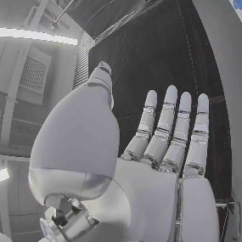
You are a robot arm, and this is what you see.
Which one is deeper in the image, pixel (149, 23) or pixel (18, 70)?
Pixel (18, 70).
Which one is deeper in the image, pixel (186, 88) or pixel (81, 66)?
Pixel (81, 66).
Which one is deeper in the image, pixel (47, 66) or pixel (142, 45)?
Pixel (47, 66).
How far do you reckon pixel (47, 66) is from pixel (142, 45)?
1.82 metres.
